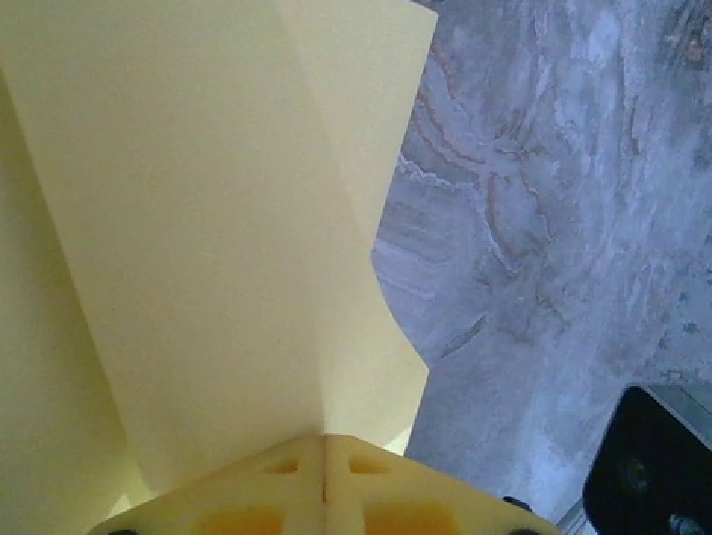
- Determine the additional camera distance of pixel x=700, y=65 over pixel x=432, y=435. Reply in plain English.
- 96 millimeters, approximately.
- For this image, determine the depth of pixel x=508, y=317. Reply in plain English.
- It's about 197 millimeters away.
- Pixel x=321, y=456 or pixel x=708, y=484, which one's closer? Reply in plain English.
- That's pixel x=321, y=456.
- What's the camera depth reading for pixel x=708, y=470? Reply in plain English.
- That's 127 millimeters.
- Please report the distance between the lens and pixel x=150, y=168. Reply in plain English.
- The depth is 65 millimeters.
